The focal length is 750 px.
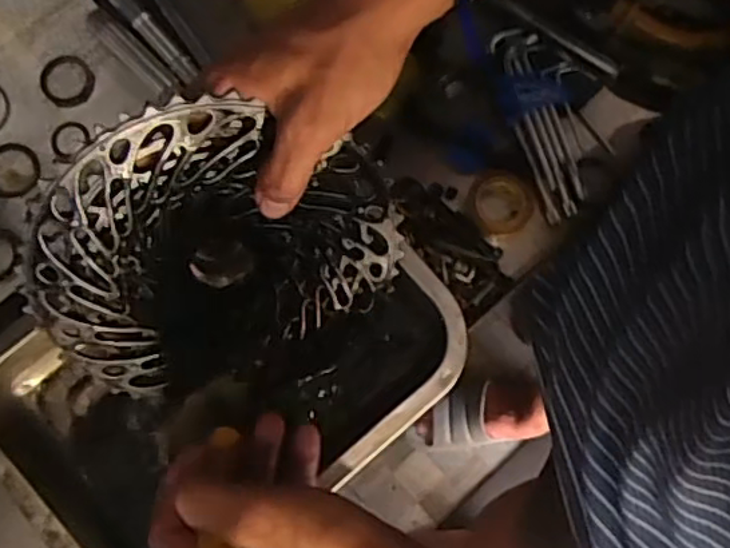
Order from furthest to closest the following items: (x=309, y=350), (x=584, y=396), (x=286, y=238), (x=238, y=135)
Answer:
(x=584, y=396), (x=309, y=350), (x=286, y=238), (x=238, y=135)

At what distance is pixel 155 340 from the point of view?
418 mm

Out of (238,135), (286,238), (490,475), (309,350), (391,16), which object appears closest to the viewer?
(391,16)

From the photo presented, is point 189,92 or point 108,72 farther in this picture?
point 108,72

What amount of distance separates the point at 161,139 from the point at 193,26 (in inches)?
7.20

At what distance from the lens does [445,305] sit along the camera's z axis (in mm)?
435

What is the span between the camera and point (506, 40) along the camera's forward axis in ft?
1.636

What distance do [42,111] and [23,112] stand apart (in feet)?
0.039

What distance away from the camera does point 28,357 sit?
1.476 ft

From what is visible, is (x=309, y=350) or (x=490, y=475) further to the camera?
(x=490, y=475)

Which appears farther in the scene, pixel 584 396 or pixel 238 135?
pixel 584 396

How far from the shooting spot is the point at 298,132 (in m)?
0.332

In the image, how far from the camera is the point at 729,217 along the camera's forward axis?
331 millimetres

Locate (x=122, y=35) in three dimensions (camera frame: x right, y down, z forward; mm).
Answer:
(-159, -156, 490)

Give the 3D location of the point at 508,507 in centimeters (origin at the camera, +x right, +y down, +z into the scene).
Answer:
(14.4, 23.4, 75.0)

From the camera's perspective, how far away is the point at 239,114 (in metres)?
0.348

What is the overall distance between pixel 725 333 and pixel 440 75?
254 millimetres

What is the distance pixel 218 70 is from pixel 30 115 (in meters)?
0.216

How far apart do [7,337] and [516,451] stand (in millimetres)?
1061

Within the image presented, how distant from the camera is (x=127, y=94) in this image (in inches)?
19.27

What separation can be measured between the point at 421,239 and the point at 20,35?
11.78 inches

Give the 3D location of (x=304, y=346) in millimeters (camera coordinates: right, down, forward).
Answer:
(-38, 45, 464)

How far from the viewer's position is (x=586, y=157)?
0.500 metres
